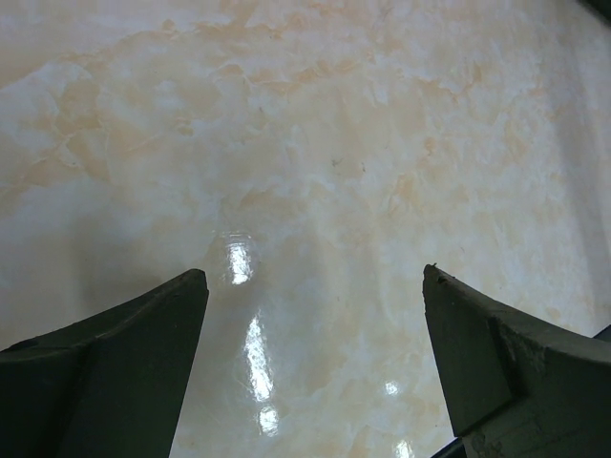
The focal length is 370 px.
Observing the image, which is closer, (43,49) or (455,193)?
(43,49)

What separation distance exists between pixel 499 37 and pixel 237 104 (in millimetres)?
313

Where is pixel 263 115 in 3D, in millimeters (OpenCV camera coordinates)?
(-26, -63, 205)

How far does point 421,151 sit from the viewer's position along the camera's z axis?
0.907ft

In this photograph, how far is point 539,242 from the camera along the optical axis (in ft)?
1.17

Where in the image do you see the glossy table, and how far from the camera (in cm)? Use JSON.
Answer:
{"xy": [239, 262], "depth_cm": 18.6}

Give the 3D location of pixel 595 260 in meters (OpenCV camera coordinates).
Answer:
(0.325, 0.035, 0.421)

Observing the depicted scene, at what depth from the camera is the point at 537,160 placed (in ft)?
1.24

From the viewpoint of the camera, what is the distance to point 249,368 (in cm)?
18.1

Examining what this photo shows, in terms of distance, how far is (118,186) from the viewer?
0.525ft

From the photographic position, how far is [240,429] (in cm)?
17.4

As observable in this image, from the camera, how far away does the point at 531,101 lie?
1.273ft

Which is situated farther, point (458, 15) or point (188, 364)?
point (458, 15)

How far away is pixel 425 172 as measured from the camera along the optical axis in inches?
10.84

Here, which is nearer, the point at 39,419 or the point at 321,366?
the point at 39,419

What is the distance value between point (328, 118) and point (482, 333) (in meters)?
0.17

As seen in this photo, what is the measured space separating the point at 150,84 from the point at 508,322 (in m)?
0.17

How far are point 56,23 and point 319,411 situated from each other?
0.22m
